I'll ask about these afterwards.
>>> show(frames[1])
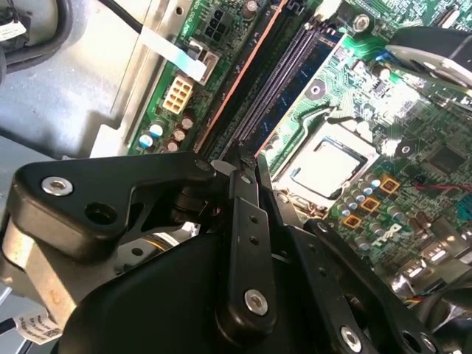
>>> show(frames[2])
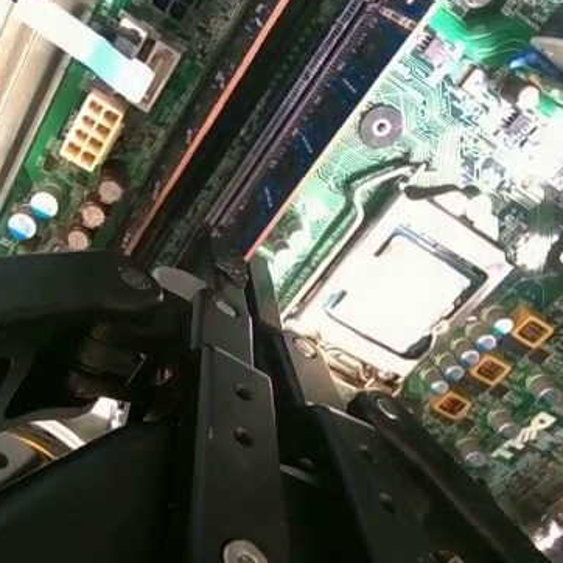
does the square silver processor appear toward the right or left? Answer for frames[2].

right

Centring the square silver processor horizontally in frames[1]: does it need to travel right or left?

left

